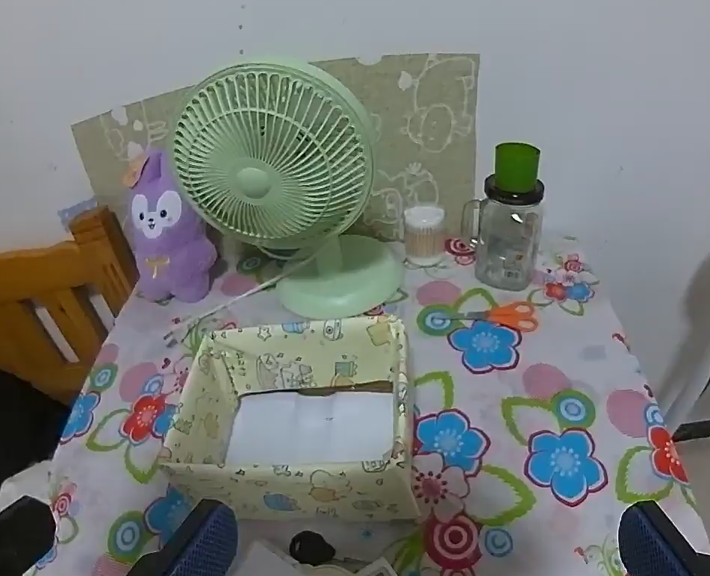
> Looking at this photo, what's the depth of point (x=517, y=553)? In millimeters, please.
~310 millimeters
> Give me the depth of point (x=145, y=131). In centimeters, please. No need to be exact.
~61 centimeters
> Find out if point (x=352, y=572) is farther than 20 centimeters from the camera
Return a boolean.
True
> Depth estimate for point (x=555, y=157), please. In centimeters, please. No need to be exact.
~61 centimeters
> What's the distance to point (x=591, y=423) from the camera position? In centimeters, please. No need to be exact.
~40 centimeters
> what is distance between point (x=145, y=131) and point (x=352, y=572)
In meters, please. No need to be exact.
~0.63 meters
